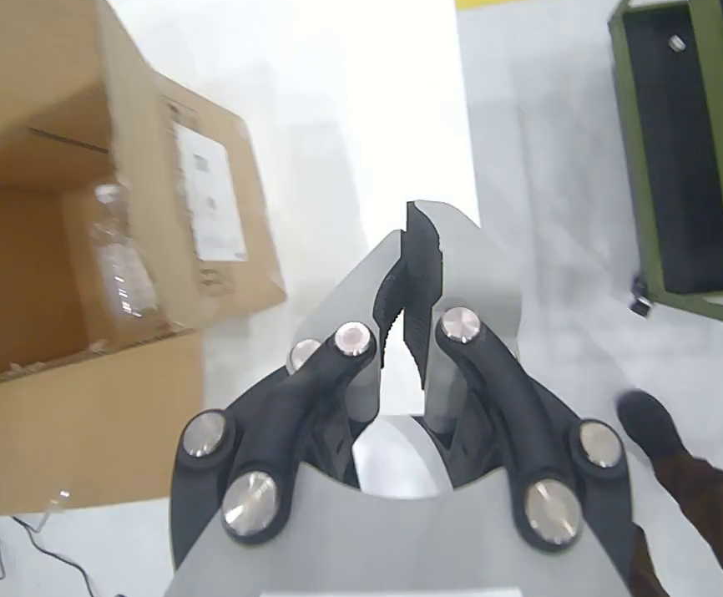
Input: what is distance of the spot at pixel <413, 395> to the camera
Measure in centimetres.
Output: around 47.8 cm
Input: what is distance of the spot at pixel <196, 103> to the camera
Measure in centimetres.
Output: around 40.6 cm
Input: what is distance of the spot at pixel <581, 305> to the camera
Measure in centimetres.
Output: around 96.1 cm
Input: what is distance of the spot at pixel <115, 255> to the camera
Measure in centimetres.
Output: around 56.6 cm
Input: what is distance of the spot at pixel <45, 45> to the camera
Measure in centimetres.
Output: around 32.7 cm
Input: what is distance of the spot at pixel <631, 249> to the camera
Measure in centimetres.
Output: around 91.1 cm
